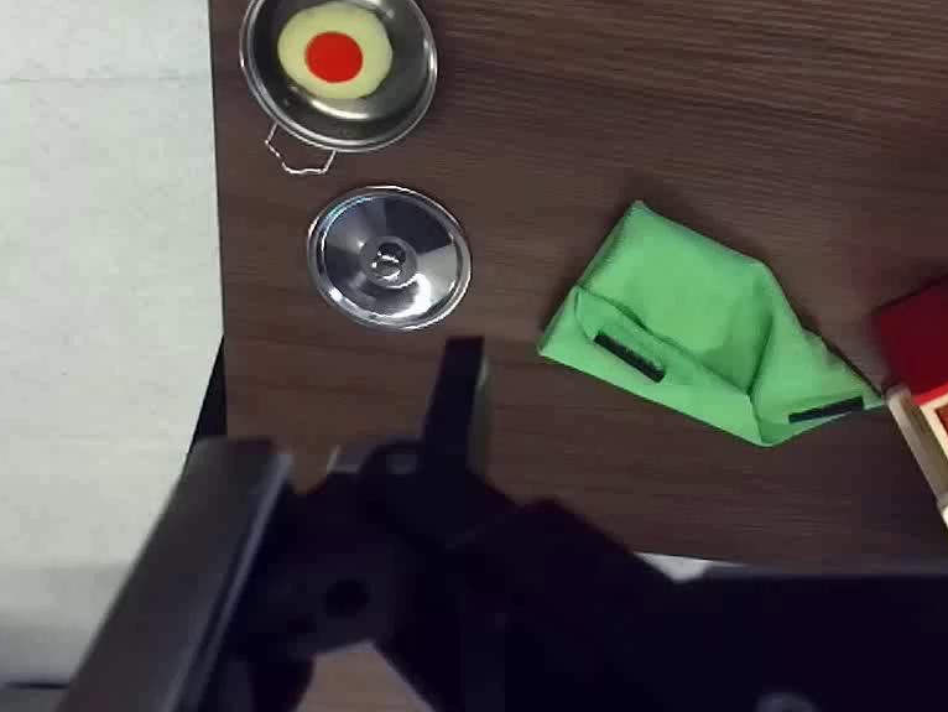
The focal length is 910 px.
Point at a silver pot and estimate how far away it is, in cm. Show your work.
Position in the image: (344, 125)
Edges: (251, 90), (423, 14)
Apparent span = sqrt((423 - 251)**2 + (90 - 14)**2) = 188 px
Physical span ~ 9.8 cm
Depth = focal length * physical span / apparent span = 910 * 9.8 / 188 = 47.4 cm
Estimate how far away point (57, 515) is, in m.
1.590
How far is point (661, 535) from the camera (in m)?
0.639
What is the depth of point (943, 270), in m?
0.533
